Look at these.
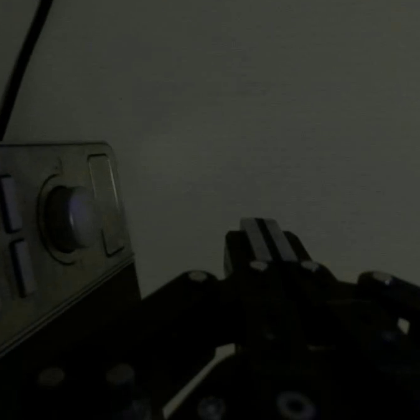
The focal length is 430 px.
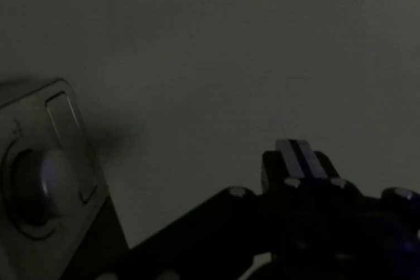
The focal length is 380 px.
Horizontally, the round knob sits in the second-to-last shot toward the left.
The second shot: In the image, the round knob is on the left.
